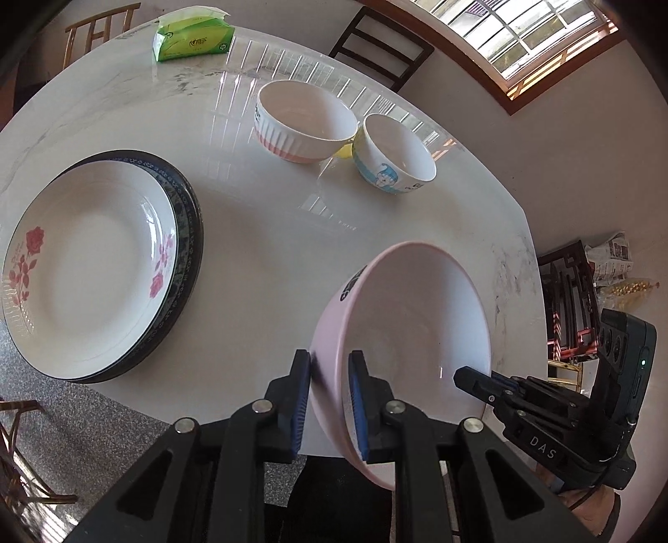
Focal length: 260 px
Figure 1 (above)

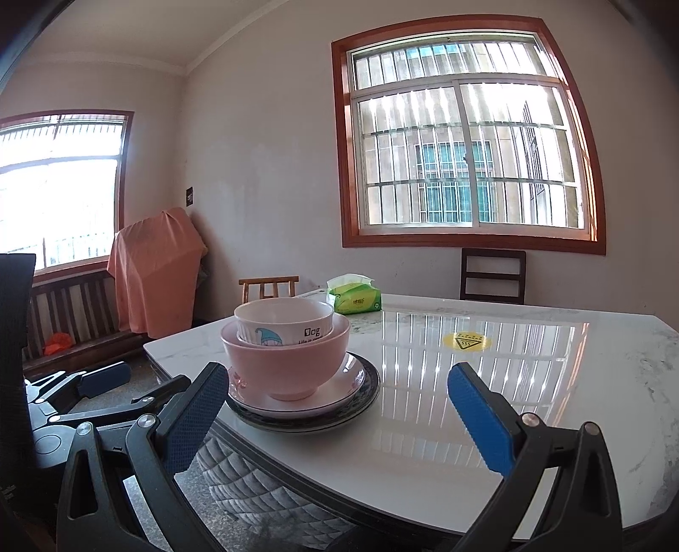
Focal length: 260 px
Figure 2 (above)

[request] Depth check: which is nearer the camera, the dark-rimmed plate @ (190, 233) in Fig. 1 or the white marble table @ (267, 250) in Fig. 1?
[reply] The dark-rimmed plate
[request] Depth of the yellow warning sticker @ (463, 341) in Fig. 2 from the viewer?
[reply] 18.0 in
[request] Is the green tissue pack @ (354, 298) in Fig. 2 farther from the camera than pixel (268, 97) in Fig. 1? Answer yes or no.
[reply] Yes
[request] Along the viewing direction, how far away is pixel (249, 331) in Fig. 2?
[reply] 9.8 in
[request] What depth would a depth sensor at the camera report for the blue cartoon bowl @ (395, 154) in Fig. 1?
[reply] 12.7 in
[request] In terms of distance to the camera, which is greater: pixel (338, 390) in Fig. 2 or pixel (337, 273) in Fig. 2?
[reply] Pixel (337, 273) in Fig. 2
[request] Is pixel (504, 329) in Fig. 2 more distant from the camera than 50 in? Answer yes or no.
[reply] No
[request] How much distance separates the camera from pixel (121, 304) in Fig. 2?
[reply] 70.3 in
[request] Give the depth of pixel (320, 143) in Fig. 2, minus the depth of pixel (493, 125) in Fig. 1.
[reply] 24.5 in
